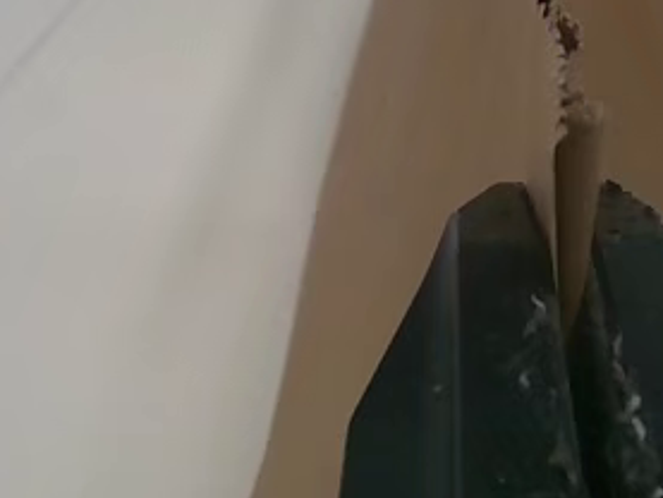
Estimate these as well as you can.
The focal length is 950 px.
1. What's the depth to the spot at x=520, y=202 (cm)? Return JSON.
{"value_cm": 7.9}
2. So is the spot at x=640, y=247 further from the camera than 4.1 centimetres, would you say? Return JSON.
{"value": true}
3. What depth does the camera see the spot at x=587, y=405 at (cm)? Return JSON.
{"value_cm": 6.7}
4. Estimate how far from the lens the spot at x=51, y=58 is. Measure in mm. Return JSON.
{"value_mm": 410}
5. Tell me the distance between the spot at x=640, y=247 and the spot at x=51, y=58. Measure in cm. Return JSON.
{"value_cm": 37.4}
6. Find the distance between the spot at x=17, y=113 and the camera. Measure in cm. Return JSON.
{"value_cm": 38.2}
